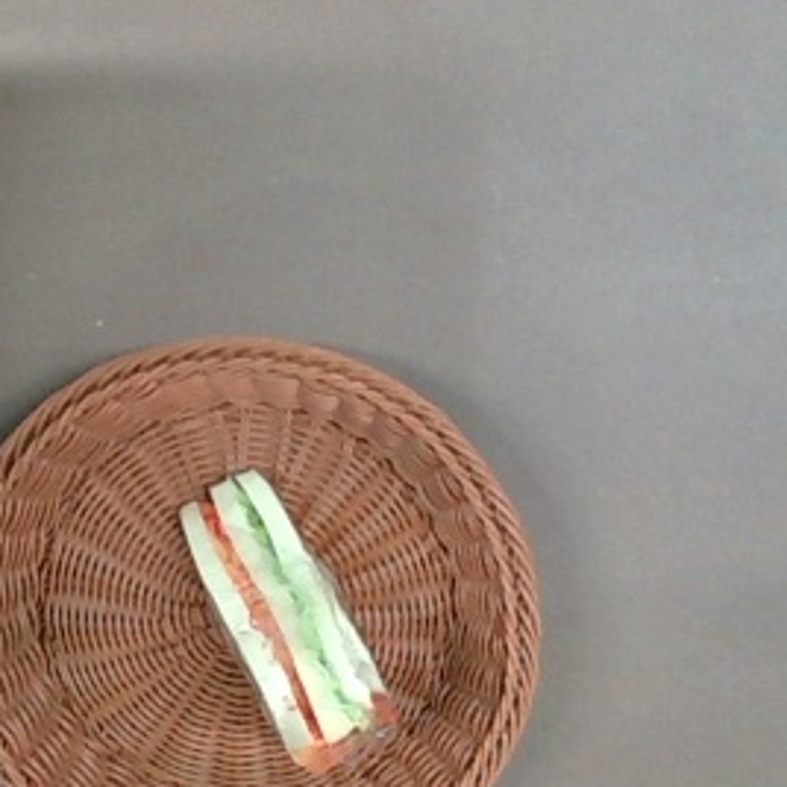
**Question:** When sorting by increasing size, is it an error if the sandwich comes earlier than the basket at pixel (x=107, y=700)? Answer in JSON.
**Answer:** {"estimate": "no"}

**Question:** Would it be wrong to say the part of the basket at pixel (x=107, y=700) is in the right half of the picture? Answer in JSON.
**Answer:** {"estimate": "yes"}

